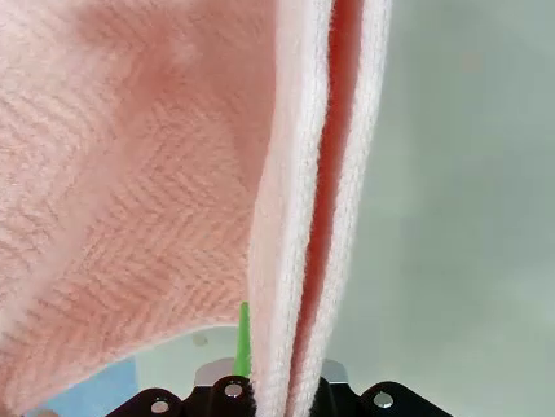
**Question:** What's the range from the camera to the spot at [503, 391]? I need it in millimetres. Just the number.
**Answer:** 494

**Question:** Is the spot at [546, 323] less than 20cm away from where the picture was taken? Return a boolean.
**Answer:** false

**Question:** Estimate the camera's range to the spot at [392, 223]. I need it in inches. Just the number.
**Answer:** 19.0

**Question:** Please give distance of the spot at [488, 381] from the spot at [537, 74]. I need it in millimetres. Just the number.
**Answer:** 351

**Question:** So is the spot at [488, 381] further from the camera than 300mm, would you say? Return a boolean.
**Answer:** true

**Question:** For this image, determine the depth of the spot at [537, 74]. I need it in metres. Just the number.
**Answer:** 0.411

